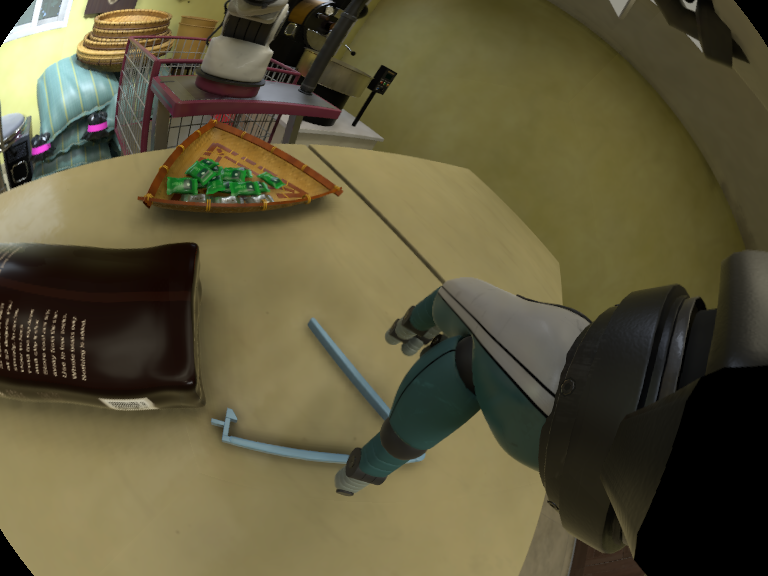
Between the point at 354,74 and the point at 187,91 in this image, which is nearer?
the point at 187,91

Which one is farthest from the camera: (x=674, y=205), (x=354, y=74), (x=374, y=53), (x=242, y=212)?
(x=374, y=53)

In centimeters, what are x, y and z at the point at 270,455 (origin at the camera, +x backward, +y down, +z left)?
(-16.6, 12.6, 8.5)

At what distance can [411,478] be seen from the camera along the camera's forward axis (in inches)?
8.27

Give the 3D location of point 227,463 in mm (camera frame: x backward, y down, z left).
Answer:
(-144, 125, 112)

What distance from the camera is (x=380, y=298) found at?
0.343 metres

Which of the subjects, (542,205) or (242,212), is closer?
(242,212)

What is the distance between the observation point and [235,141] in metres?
0.364

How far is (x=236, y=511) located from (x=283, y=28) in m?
2.244

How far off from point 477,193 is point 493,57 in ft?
6.335

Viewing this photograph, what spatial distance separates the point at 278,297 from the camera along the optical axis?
0.261 meters

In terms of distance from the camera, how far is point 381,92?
173.7cm

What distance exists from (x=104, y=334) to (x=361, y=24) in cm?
355.3

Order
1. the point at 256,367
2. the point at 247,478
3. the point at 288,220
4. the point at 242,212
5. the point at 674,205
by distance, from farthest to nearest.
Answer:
1. the point at 674,205
2. the point at 288,220
3. the point at 242,212
4. the point at 256,367
5. the point at 247,478

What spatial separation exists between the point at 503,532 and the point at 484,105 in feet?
9.182

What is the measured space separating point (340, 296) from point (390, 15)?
3.333 metres

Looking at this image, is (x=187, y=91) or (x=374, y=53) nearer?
(x=187, y=91)

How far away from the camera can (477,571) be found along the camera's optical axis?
15.9 centimetres

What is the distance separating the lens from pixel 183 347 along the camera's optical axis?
0.411 feet

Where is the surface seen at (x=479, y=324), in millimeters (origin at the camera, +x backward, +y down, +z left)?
(-84, 12, -31)

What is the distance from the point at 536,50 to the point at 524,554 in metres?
3.057

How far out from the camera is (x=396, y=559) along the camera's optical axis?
0.148 metres

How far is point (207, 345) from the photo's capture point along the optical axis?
0.625 feet
